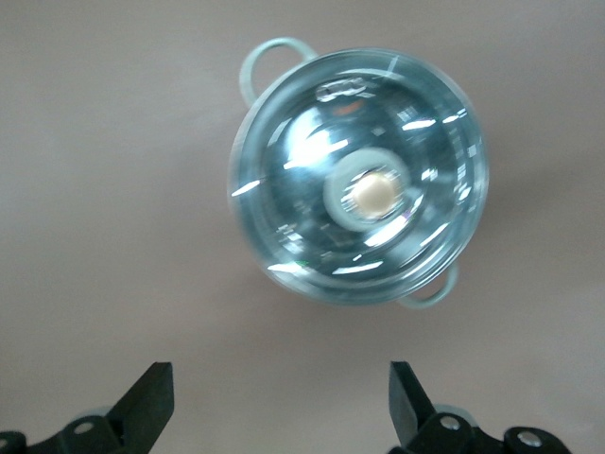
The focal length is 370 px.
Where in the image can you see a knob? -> column 371, row 194
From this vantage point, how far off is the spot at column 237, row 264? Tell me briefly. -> Approximately 48.9 cm.
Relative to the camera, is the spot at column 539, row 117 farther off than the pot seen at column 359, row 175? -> Yes
